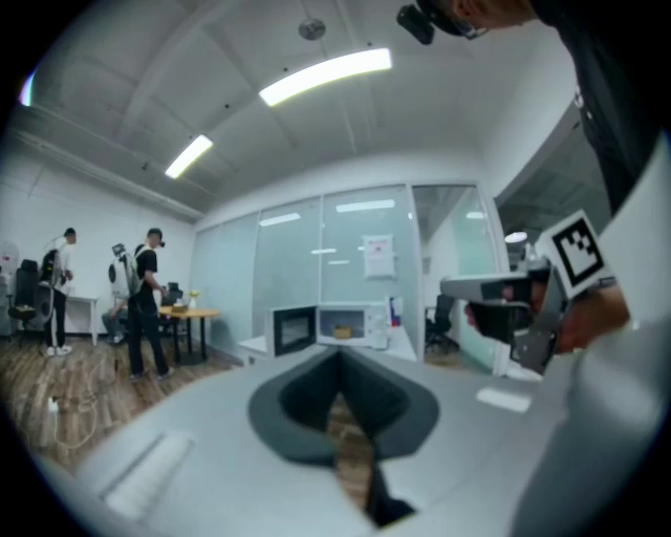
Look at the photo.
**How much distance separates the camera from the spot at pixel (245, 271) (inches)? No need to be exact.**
Roughly 86 inches

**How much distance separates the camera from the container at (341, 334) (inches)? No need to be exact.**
Roughly 35 inches

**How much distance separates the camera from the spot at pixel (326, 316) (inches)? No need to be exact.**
Roughly 41 inches

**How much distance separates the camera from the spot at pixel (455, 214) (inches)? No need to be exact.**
Roughly 68 inches

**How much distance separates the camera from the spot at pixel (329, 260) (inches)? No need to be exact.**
Roughly 71 inches

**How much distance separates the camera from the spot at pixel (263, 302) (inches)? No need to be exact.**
Roughly 79 inches

